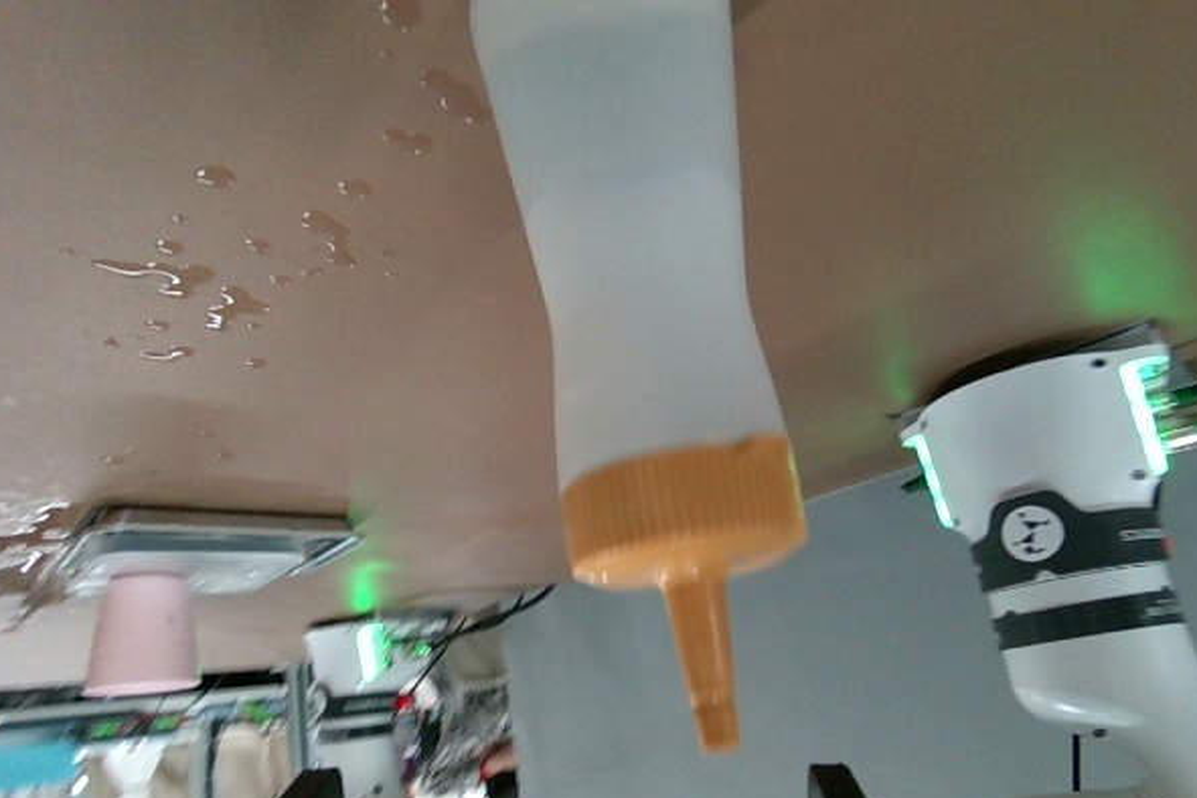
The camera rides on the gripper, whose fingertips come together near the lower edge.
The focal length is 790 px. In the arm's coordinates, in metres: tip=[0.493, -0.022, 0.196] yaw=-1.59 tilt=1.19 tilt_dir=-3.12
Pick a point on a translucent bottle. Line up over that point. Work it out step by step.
Translucent bottle: at (610, 90)
Going straight down, the gripper lands at: (498, 17)
Error right in the picture ≈ 0.025 m
Error up in the picture ≈ 0.027 m, after correcting for the viewing angle (in raw pixels, the point is below the landing spot)
Picture right, in the arm's axes = (cos(yaw), sin(yaw)) = (cos(-1.59), sin(-1.59)) = (-0.019, -1.000)
Picture up, in the arm's axes = (-sin(yaw), cos(yaw)) = (1.000, -0.019)
Move = error right × picture right + error up × picture up = 0.025 × (-0.019, -1.000) + 0.027 × (1.000, -0.019) = (0.027, -0.026) m
Goal = tip + move = (0.493, -0.022) + (0.027, -0.026) = (0.520, -0.048) m
Distance to move = √(0.027² + (-0.026)²) = 0.037 m
Lined up before moving (within 0.02 m)? 0.037 ≥ 0.02, so no
